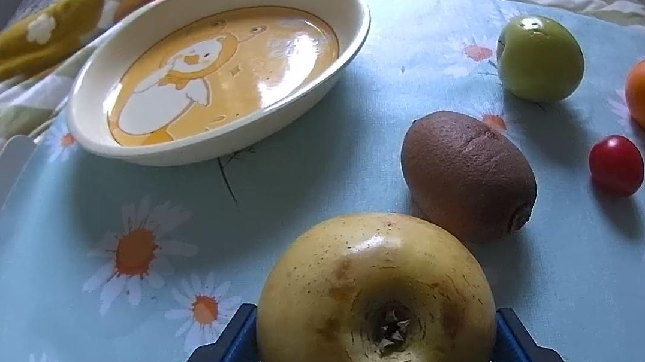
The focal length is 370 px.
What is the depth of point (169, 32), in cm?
23.6
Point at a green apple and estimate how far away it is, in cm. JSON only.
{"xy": [540, 55], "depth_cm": 17.1}
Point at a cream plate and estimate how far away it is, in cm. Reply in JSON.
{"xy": [81, 112], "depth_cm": 16.4}
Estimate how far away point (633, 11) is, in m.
0.64
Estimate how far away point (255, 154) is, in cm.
18.2
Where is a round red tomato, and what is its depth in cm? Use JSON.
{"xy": [614, 163], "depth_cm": 15.7}
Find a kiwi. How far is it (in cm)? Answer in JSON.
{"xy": [467, 175], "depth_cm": 13.5}
